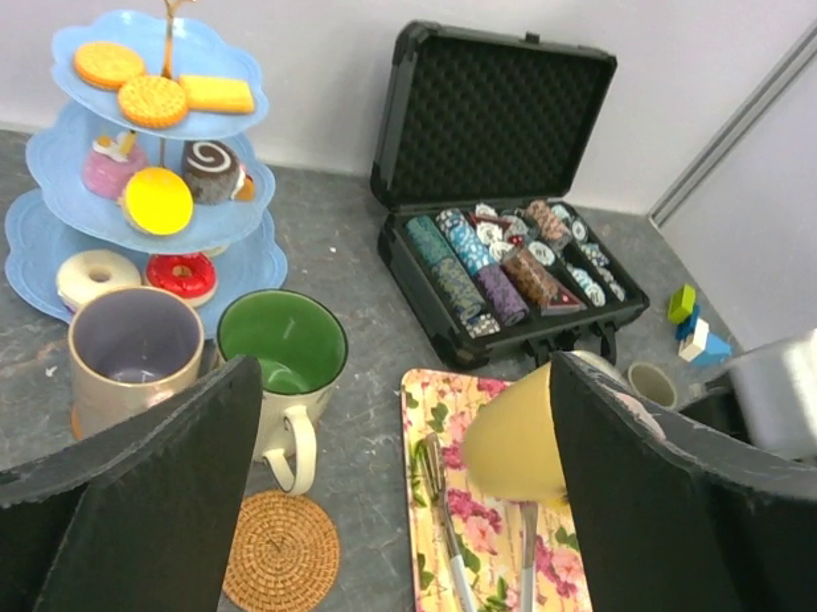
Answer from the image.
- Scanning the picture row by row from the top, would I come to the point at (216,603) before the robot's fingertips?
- No.
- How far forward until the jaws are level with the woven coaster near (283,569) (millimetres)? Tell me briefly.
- About 37 mm along the axis.
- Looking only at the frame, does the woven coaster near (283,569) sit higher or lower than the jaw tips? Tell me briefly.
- The woven coaster near (283,569) is lower in the frame.
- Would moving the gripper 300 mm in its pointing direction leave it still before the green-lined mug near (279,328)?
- No
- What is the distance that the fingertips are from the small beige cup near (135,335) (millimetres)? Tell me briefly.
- I'd put it at 360 mm.
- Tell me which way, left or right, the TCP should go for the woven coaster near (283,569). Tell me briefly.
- Hmm, left.
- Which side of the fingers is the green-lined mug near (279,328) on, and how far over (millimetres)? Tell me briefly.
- I'd say 110 mm to the left.
